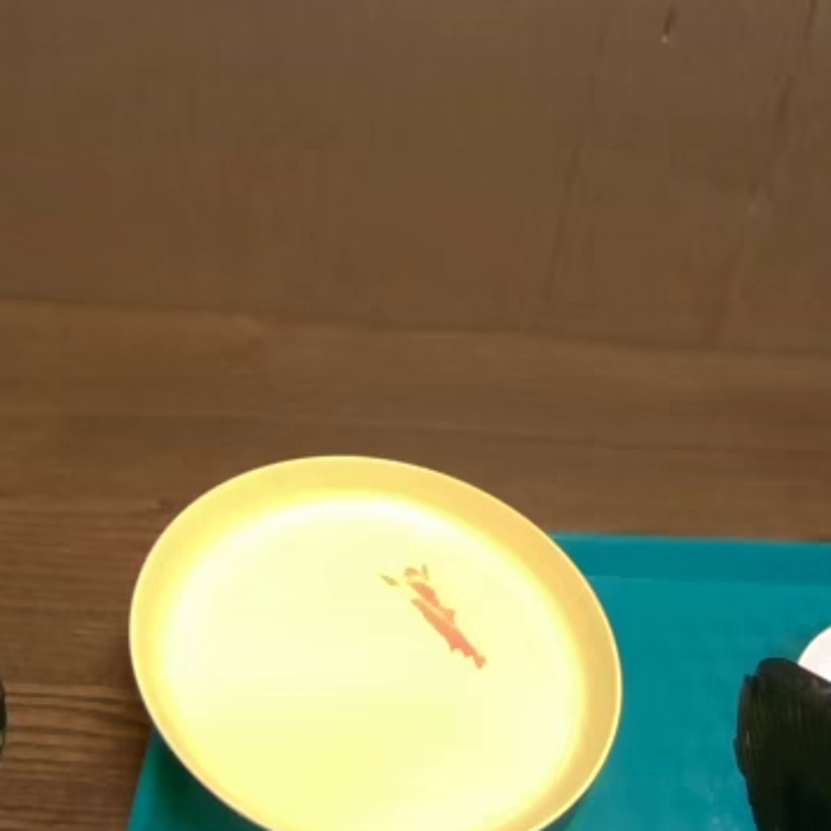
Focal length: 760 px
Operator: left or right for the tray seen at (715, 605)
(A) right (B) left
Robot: A
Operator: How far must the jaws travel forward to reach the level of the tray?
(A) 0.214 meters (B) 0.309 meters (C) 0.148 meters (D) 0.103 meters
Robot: A
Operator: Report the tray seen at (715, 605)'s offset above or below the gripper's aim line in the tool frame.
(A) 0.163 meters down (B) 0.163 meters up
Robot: A
